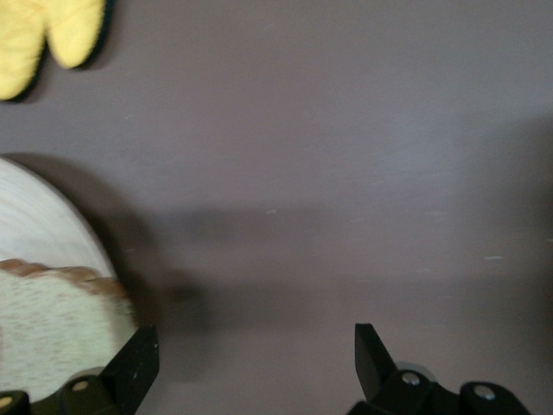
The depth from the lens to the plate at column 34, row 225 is 0.273m.
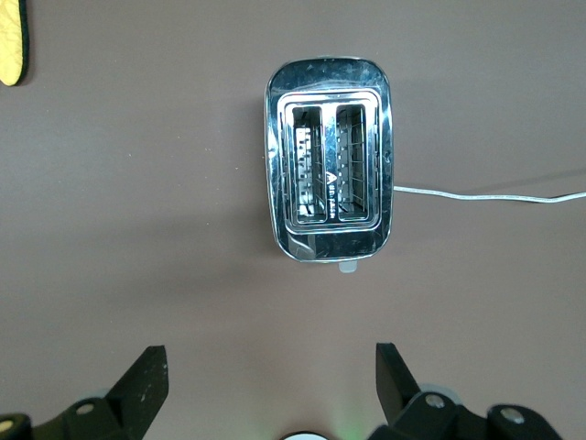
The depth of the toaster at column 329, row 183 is 0.433m.
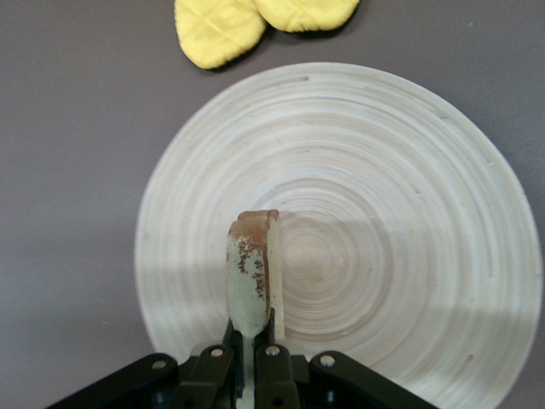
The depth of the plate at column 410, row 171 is 0.239m.
